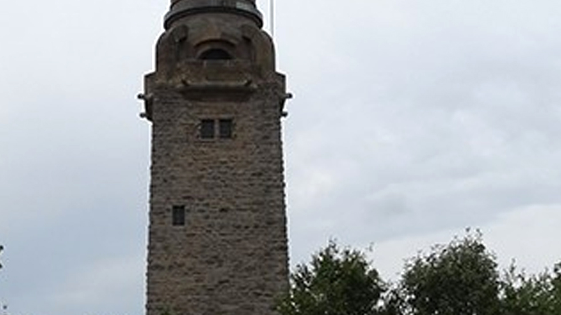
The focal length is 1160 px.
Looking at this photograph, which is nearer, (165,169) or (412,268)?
(412,268)

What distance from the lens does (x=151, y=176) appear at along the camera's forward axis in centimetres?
3147

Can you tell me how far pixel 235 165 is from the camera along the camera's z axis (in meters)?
31.6

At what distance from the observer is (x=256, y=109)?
3216 centimetres

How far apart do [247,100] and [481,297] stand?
963cm

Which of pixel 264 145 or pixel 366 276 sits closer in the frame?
pixel 366 276

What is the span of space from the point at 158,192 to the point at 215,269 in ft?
8.57

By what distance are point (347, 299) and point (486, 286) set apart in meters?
3.12

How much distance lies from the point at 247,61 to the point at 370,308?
964cm

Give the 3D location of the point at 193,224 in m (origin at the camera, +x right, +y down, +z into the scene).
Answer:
(-2.33, 1.79, 30.96)

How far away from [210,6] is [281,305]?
10813 millimetres

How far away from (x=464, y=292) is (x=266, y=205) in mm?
7356

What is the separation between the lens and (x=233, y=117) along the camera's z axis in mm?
32061

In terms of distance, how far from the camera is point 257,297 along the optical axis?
30.5 m

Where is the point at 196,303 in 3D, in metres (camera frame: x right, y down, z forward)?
(-2.19, 3.79, 30.27)

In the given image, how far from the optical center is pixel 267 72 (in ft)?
107

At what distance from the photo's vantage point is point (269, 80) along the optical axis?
1277 inches

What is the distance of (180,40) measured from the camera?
1295 inches

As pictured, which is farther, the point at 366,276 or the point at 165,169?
the point at 165,169

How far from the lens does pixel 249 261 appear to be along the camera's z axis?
30756 millimetres

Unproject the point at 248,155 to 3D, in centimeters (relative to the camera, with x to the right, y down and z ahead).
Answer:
(-88, -5, 3173)
